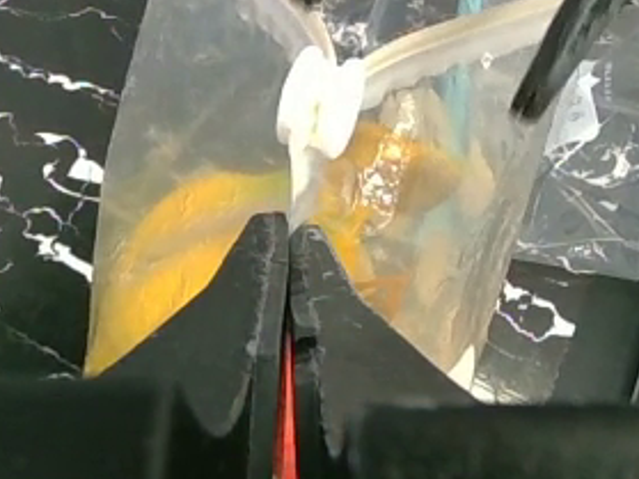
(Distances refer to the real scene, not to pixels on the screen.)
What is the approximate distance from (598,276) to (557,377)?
6.5 cm

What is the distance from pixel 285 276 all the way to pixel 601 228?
389 millimetres

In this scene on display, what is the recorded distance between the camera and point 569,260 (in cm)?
46.8

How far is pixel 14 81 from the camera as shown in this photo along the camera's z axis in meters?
0.48

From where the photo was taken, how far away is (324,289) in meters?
0.11

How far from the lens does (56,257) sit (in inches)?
16.99

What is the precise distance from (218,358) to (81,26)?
460 mm

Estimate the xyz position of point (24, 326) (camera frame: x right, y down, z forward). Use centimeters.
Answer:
(-13.5, 3.9, 41.2)

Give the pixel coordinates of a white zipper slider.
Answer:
(317, 106)

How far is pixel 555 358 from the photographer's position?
44.1 centimetres

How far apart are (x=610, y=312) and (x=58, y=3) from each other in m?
0.35

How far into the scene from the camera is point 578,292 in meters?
0.46

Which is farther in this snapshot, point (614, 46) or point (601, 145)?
point (614, 46)

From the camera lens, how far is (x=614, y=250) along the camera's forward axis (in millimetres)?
471

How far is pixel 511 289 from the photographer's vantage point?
0.46 meters

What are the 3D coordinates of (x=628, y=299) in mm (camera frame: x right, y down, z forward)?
(158, 30, 465)

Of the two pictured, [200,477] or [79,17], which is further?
[79,17]

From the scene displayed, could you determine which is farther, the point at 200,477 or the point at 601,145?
the point at 601,145
